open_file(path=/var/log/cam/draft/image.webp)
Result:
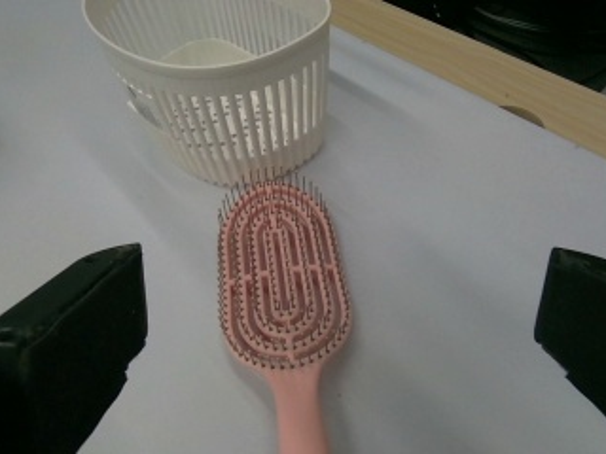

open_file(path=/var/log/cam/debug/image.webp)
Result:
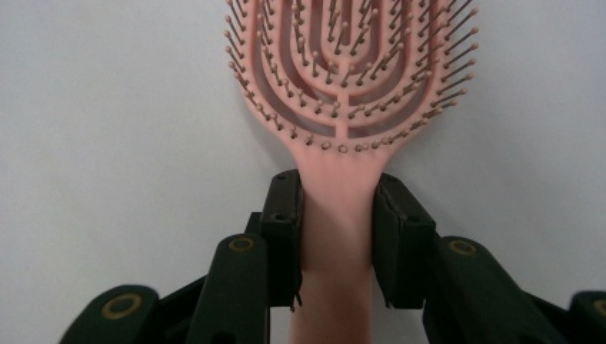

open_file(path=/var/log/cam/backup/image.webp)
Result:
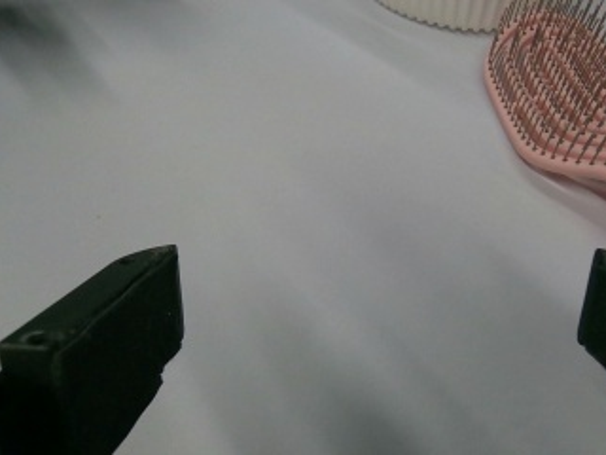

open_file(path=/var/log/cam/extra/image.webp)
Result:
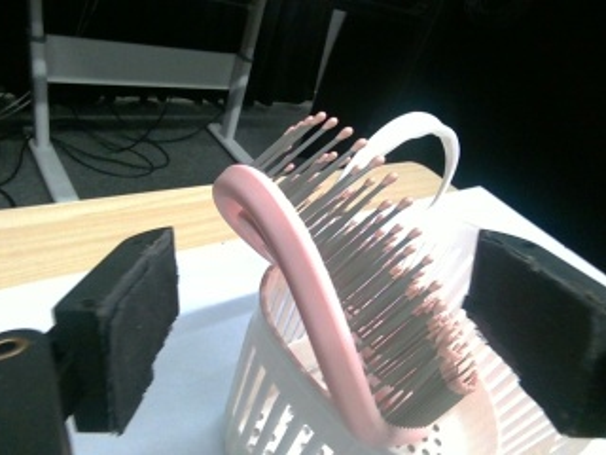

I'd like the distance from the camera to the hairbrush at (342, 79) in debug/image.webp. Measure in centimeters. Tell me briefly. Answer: Maybe 7.8 centimeters.
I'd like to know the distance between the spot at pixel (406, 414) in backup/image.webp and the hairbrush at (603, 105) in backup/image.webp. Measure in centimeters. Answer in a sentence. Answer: I'd say 16.5 centimeters.
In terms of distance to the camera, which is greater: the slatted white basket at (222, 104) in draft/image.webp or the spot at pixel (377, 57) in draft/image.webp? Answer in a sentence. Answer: The more distant is the spot at pixel (377, 57) in draft/image.webp.
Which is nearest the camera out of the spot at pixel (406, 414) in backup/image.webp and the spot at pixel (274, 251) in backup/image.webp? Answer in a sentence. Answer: The spot at pixel (406, 414) in backup/image.webp sits closer.
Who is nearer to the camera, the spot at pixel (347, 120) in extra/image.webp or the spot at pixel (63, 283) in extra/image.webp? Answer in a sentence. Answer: The spot at pixel (63, 283) in extra/image.webp is nearer.
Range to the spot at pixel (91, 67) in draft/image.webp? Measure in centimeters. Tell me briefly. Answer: 37.8 centimeters.
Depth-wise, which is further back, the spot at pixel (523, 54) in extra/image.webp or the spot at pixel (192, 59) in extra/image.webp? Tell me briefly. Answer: Probably the spot at pixel (192, 59) in extra/image.webp.
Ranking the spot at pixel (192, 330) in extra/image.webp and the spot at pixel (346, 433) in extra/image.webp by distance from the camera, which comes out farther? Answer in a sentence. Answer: The spot at pixel (192, 330) in extra/image.webp lies farther out.
